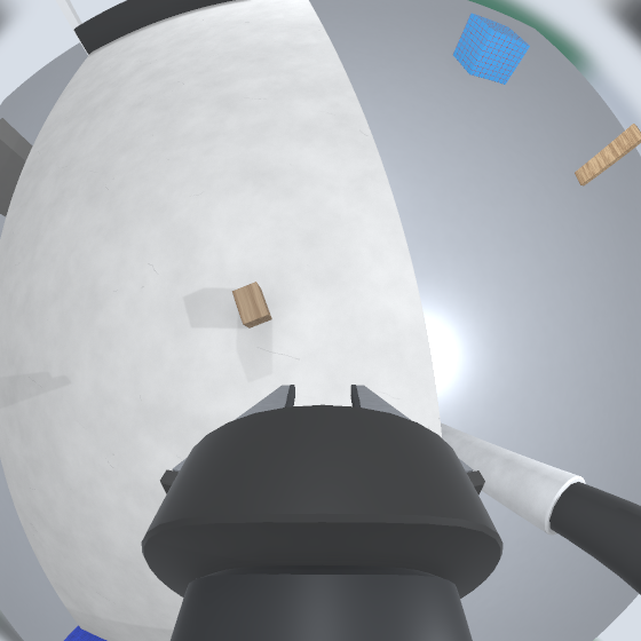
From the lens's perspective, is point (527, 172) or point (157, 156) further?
point (527, 172)

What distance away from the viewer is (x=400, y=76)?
1.175 meters

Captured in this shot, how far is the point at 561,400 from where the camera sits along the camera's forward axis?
920mm

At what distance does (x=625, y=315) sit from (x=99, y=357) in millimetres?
2272

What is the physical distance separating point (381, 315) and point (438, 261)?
0.851 m

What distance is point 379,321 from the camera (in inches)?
10.28

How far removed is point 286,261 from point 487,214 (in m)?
1.160

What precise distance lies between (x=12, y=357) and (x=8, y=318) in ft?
0.208

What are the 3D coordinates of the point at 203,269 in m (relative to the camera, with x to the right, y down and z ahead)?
(-0.117, -0.051, 0.263)

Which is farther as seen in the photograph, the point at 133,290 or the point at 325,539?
the point at 133,290

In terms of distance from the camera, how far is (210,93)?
0.306 m

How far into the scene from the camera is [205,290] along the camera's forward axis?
26.0cm

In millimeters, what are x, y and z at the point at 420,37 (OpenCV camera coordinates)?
(786, -2223, 1306)

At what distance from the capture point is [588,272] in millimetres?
1028

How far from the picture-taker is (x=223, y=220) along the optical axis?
27.2cm

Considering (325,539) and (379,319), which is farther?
(379,319)

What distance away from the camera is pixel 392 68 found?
1.187 metres
